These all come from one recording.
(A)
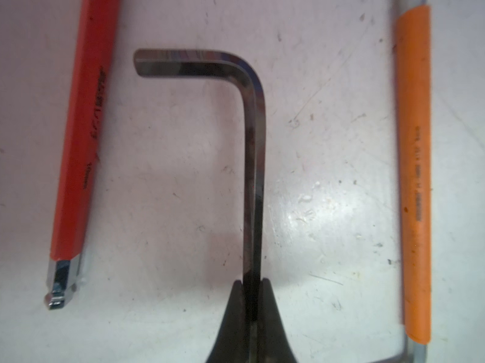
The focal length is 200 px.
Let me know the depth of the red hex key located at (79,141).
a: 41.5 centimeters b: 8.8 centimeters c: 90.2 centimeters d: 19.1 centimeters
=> b
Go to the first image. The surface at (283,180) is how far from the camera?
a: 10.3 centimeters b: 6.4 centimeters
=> a
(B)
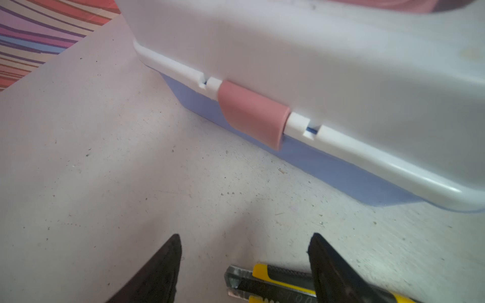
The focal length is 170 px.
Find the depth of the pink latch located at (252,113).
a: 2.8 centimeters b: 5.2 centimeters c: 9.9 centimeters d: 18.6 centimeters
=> c
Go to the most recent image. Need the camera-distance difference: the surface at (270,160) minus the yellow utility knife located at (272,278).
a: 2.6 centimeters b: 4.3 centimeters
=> b
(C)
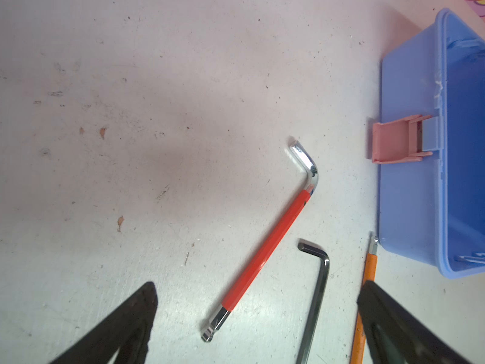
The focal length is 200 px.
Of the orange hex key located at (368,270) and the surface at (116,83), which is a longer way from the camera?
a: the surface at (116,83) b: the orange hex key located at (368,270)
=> b
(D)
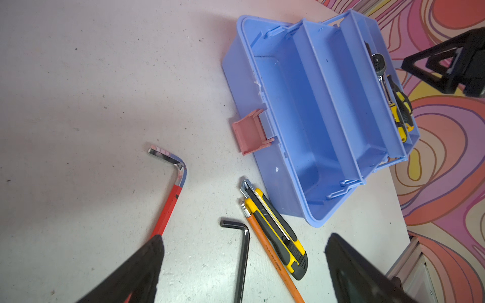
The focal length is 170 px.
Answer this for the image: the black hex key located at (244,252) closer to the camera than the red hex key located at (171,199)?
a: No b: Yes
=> a
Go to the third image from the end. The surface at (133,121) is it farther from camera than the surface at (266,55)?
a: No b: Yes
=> b
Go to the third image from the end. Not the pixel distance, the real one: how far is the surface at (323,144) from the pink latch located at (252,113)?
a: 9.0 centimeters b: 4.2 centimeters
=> b
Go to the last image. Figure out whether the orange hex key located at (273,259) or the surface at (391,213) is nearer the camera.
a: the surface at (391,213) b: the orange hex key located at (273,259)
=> b
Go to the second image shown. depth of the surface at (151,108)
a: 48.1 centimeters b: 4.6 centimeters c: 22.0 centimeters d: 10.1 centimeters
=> c
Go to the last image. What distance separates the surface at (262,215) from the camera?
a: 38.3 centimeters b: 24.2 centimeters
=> b
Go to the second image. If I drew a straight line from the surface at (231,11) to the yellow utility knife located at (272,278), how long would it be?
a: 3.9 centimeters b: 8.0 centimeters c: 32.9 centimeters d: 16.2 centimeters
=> d
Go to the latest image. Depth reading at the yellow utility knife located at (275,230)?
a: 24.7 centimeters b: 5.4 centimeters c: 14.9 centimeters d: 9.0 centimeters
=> a
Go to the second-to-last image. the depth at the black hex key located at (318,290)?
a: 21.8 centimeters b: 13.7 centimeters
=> a
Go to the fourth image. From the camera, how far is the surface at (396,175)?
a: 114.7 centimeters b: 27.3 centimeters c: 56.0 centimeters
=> c
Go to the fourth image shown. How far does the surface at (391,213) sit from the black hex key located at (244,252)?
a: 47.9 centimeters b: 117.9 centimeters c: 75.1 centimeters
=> a
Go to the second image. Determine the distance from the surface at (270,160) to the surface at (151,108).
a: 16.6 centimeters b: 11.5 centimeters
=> a
